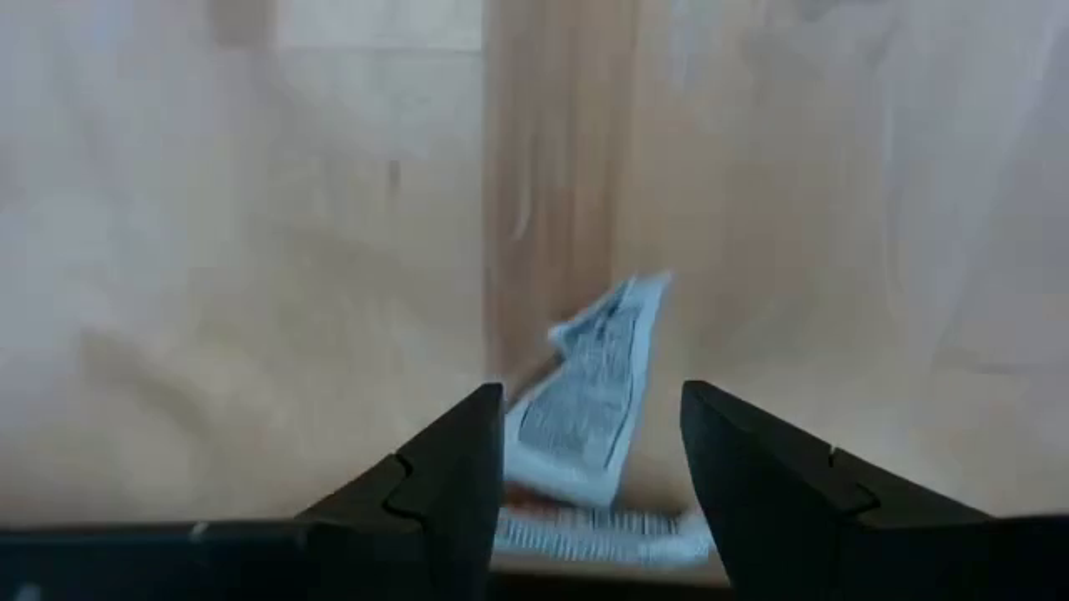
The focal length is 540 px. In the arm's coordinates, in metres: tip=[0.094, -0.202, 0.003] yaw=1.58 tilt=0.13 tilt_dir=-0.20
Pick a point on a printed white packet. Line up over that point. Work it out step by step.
Printed white packet: at (588, 401)
Going straight down, the gripper lands at: (588, 392)
Gap right in the image ≈ 0.000 m
Gap up in the image ≈ -0.003 m
Image right, in the arm's axes = (cos(yaw), sin(yaw)) = (cos(1.58), sin(1.58)) = (-0.009, 1.000)
Image up, in the arm's axes = (-sin(yaw), cos(yaw)) = (-1.000, -0.009)
Move = gap right × image right + gap up × image up = 0.000 × (-0.009, 1.000) + (-0.003) × (-1.000, -0.009) = (0.003, 0.000) m
Target = tip + move = (0.094, -0.202) + (0.003, 0.000) = (0.097, -0.202) m
Distance to move = √(0.003² + 0.000²) = 0.003 m
Lined up to begin with (within 0.02 m)? 0.003 < 0.02, so yes
